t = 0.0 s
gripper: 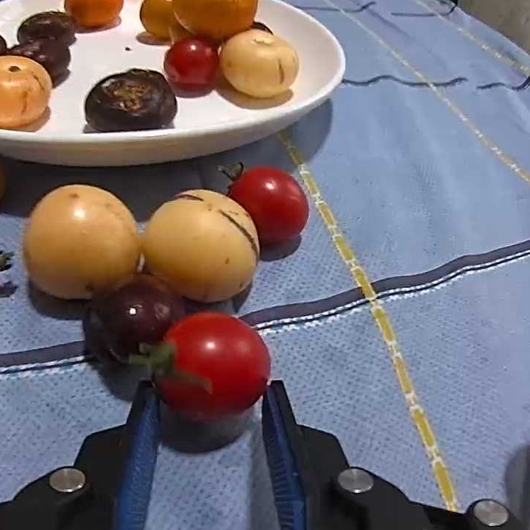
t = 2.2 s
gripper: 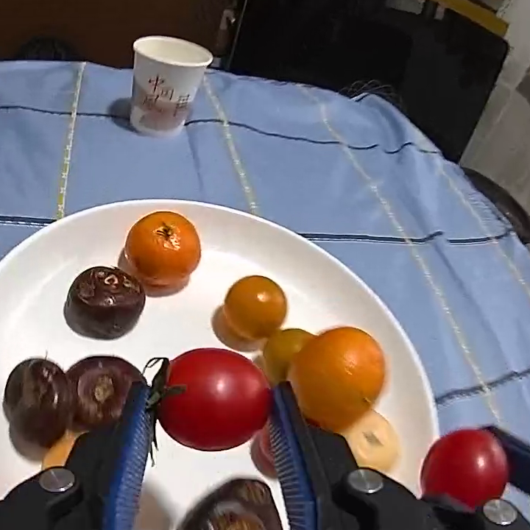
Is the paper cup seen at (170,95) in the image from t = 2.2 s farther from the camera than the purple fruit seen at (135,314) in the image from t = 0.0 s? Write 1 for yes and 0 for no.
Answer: 1
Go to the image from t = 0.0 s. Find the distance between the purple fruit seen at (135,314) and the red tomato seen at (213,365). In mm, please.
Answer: About 30mm
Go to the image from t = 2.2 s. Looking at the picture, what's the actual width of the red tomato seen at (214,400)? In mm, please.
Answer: About 30mm
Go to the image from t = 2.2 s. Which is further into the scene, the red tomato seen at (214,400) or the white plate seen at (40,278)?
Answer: The white plate
